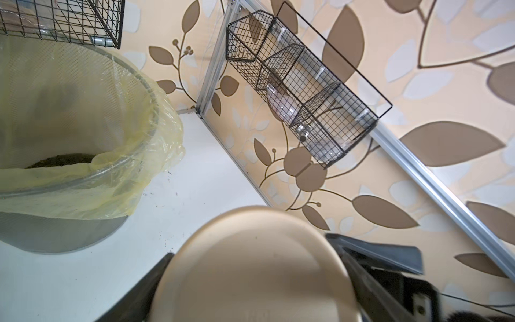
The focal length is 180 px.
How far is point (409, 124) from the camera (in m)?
0.392
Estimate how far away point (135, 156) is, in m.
0.234
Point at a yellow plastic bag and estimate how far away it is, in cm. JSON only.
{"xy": [81, 103], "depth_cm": 32.9}
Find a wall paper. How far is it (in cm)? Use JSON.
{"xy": [433, 51], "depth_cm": 34.0}
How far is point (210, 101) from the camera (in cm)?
76.2
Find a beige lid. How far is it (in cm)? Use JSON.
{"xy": [256, 267], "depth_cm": 7.5}
